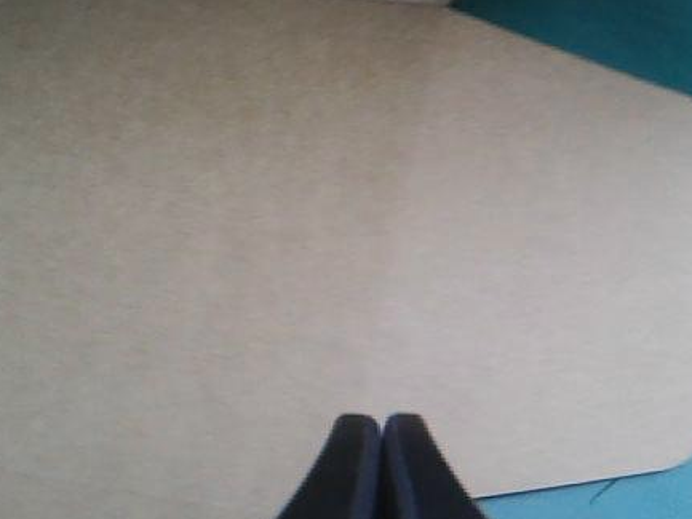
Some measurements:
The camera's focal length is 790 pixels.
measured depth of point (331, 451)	4.1 in
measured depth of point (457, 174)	9.8 in
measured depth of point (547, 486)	8.4 in
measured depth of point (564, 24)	10.9 in
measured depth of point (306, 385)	9.0 in
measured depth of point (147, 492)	8.7 in
